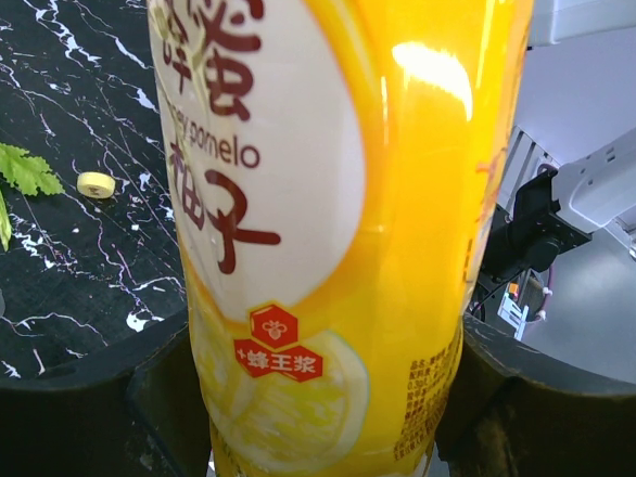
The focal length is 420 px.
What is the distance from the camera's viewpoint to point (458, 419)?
9.9 centimetres

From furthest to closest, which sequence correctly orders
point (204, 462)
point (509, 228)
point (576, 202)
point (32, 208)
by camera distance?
1. point (509, 228)
2. point (576, 202)
3. point (32, 208)
4. point (204, 462)

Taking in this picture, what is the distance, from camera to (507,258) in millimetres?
515

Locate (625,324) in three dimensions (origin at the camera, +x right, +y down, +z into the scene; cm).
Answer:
(47.5, 13.3, 63.3)

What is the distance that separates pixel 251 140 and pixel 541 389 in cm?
5.6

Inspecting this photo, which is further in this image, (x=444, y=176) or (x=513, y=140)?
(x=513, y=140)

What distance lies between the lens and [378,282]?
0.211 feet

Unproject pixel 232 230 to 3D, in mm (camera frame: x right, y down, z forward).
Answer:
(-13, -1, 64)

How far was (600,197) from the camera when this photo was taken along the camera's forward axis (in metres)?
0.40

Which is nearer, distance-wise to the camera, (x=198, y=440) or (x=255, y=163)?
(x=255, y=163)

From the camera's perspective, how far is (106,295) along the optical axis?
369 millimetres

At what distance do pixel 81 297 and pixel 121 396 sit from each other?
0.34 metres

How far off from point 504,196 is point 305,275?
0.66 m

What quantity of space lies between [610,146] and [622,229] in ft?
1.43

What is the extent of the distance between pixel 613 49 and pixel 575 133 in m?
0.14

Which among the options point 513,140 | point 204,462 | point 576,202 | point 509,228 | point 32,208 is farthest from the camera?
point 513,140

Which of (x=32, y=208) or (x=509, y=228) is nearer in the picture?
(x=32, y=208)

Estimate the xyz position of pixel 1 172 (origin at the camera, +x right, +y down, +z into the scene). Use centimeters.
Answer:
(-27.4, -5.7, 37.1)

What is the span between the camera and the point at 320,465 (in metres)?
0.08

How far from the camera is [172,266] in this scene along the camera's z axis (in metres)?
0.40

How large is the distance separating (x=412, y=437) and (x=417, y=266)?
4.0 centimetres

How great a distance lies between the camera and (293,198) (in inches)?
2.34

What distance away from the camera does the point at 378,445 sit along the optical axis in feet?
0.26
